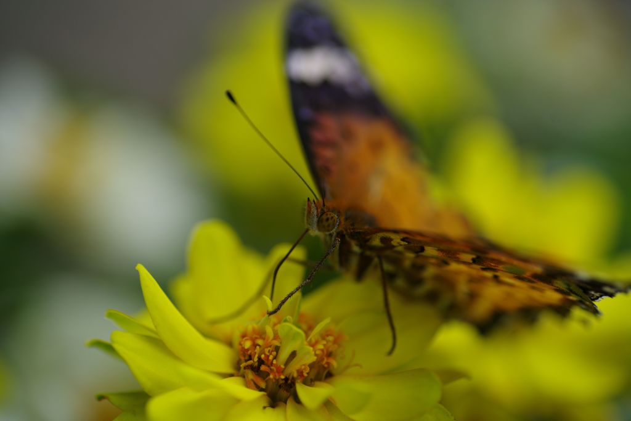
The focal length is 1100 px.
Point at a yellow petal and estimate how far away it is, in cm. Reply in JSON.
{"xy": [158, 365], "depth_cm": 11.3}
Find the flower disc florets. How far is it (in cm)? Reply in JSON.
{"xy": [277, 361], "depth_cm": 11.9}
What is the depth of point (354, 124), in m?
0.15
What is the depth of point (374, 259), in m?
0.13
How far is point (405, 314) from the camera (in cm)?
12.7
